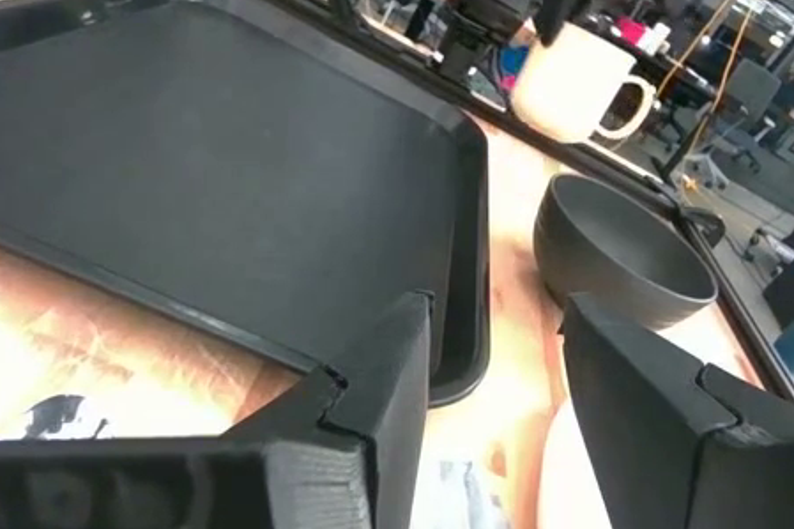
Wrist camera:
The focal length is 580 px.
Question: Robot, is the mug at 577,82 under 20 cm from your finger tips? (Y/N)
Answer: N

